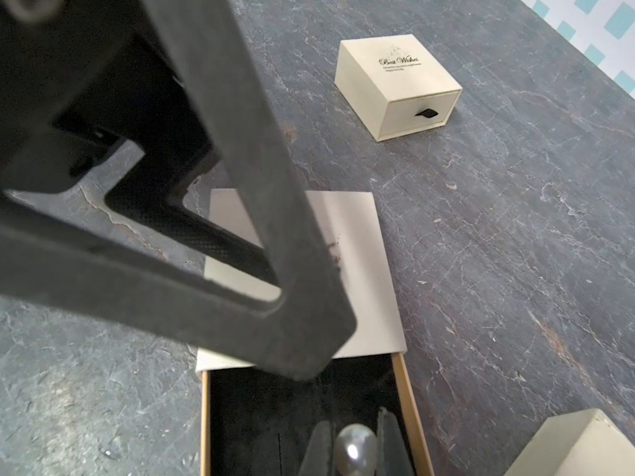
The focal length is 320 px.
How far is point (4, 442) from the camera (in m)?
0.136
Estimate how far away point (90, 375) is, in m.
0.153
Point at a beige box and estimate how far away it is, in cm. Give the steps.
Location: (391, 79)
Endpoints: (354, 110), (431, 55)
Size in pixels = √((431 − 354)² + (110 − 55)²) = 95 px
Real size ≈ 8.3 cm
Depth = focal length × real size ÷ size in pixels = 320 × 8.3 ÷ 95 = 28.0 cm
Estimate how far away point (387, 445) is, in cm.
8.0
